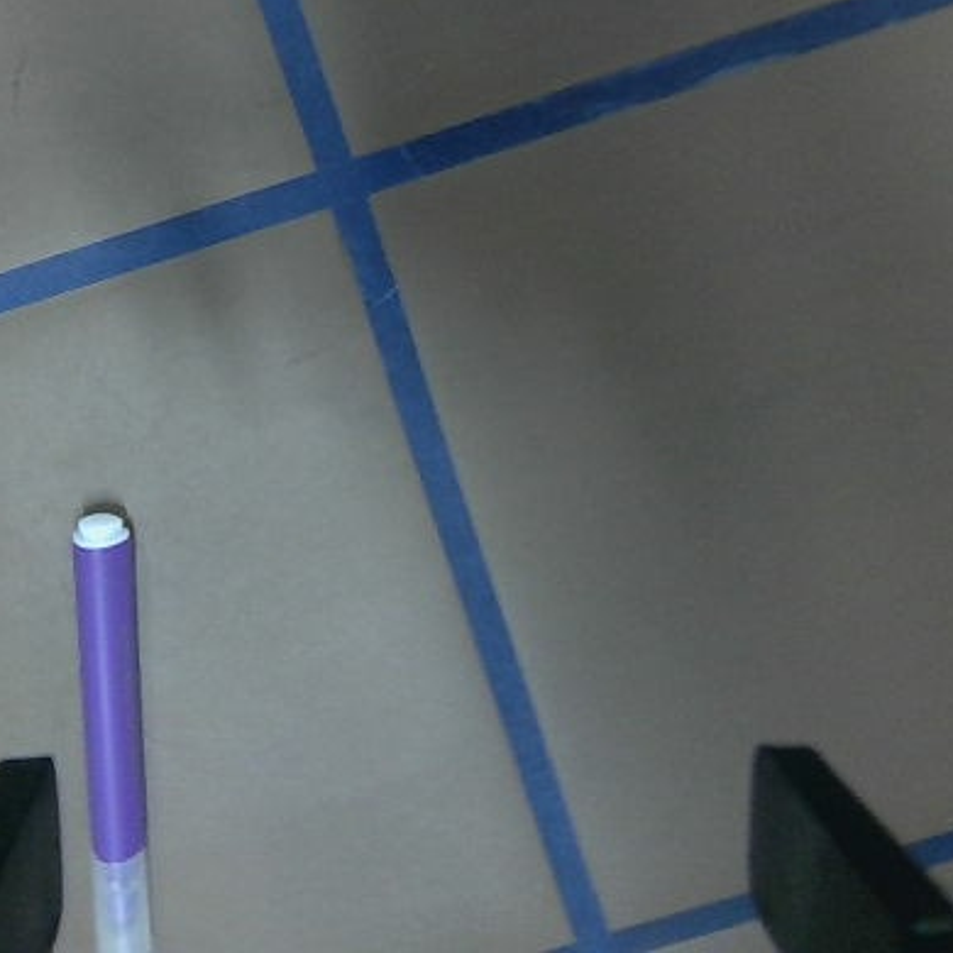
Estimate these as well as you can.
how far till the fingertips are even with the purple pen @ (101, 724)
Give it in cm. Roughly is fine. Format: JSON
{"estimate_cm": 14}
